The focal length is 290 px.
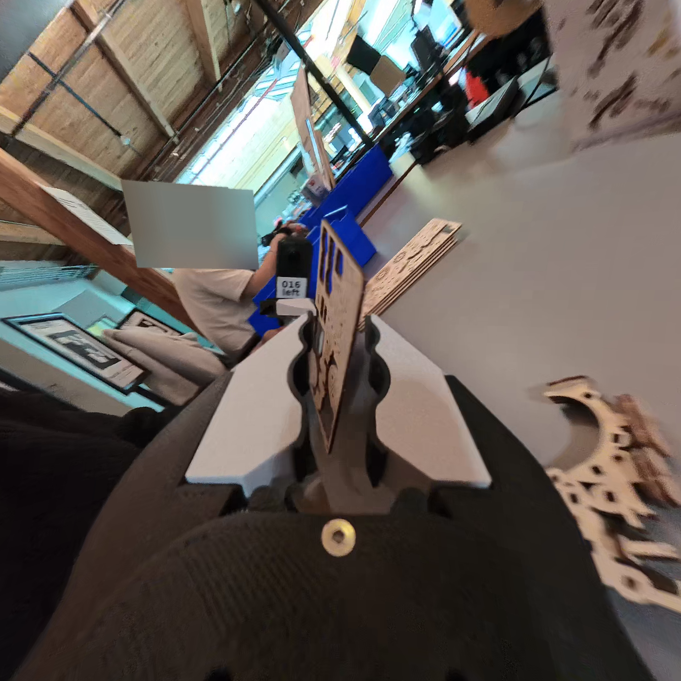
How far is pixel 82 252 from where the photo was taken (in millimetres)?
1605

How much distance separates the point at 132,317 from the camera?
1.616 metres

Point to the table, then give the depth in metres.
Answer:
(516, 258), 0.255 metres

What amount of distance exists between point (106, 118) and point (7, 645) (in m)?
5.599

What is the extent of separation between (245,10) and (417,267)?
685.2 centimetres

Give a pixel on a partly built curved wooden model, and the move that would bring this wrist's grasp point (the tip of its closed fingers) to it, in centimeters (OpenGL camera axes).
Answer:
(608, 479), offset (10.6, -6.9, 3.9)

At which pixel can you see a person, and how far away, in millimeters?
(217, 302), 1146 millimeters

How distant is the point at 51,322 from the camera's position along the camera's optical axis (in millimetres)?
794

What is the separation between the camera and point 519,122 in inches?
17.46

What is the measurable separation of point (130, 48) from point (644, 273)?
17.563 ft

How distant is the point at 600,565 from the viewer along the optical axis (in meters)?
0.102

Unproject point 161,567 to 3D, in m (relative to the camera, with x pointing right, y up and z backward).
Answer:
(-0.029, -0.037, -0.046)

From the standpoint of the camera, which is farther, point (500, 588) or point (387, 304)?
point (387, 304)

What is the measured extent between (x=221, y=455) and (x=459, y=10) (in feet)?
13.358

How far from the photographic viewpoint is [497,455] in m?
0.068

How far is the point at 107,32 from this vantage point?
9.098 feet

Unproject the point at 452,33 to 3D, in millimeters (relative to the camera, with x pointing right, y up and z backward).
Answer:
(1462, 3998, -3721)

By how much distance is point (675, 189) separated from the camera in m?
0.184

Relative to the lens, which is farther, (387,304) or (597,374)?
(387,304)

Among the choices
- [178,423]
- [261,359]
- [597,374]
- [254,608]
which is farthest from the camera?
[597,374]
